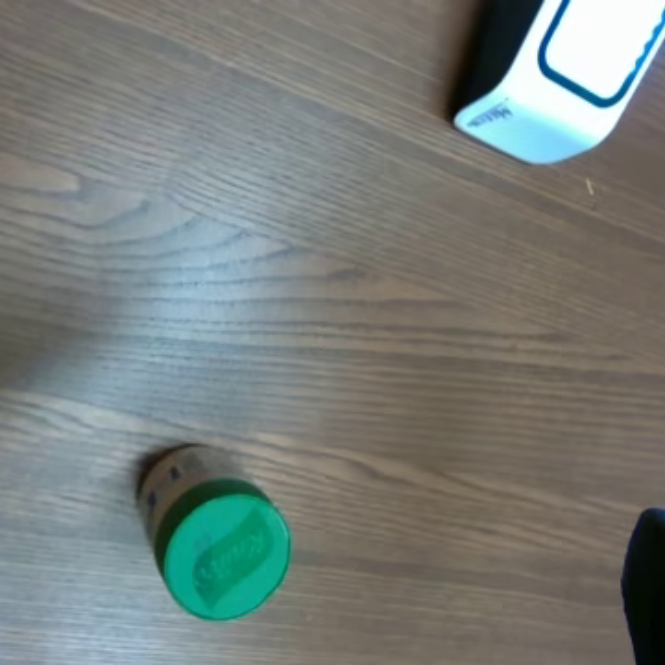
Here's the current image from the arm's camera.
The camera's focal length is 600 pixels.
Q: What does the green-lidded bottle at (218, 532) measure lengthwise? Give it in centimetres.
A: 10.0 cm.
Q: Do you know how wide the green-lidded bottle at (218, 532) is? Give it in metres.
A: 0.061 m.
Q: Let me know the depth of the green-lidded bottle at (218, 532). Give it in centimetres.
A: 28.9 cm.
